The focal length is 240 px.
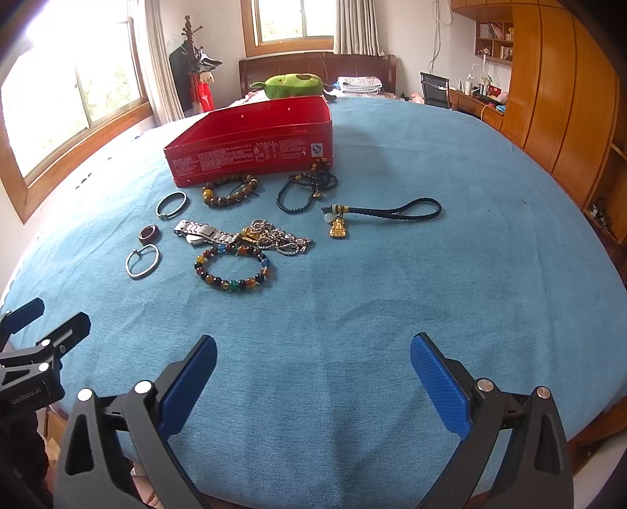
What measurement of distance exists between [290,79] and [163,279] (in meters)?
0.68

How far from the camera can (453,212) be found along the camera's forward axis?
0.804ft

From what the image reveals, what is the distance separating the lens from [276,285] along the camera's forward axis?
19.4 cm

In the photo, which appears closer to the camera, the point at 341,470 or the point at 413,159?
the point at 341,470

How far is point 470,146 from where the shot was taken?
39.3 centimetres

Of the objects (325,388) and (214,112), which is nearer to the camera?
(325,388)

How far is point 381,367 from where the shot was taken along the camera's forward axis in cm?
14.6

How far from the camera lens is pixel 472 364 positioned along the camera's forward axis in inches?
5.42

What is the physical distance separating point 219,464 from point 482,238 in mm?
312

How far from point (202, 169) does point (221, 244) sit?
0.497 feet

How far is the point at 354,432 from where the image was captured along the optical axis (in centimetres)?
11.9

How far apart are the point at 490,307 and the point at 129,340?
0.32 m

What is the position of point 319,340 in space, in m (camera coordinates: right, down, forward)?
(0.004, 0.051, 0.162)

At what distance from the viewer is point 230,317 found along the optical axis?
0.18m

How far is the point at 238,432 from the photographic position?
120mm

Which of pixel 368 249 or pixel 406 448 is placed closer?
pixel 406 448

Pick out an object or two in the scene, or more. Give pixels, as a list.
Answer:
- cord charm (382, 213)

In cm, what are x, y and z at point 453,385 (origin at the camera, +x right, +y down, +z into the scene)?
(4.9, 4.1, 6.6)
